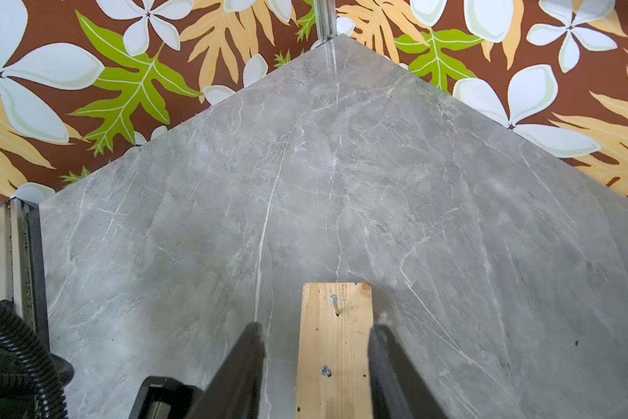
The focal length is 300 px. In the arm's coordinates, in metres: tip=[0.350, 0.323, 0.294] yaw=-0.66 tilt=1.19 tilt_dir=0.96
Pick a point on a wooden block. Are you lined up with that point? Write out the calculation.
Wooden block: pixel (334, 399)
Going straight down, the gripper lands at: (349, 414)
Offset right in the picture ≈ -0.014 m
Offset up in the picture ≈ 0.010 m
Picture right, in the arm's axes = (cos(yaw), sin(yaw)) = (cos(-0.66), sin(-0.66)) = (0.790, -0.613)
Picture up, in the arm's axes = (-sin(yaw), cos(yaw)) = (0.613, 0.790)
Move = offset right × picture right + offset up × picture up = -0.014 × (0.790, -0.613) + 0.010 × (0.613, 0.790) = (-0.005, 0.016) m
Goal = tip + move = (0.350, 0.323) + (-0.005, 0.016) = (0.345, 0.339) m
Distance to move = √((-0.005)² + 0.016²) = 0.017 m
Lined up (within 0.02 m)? 0.017 < 0.02, so yes
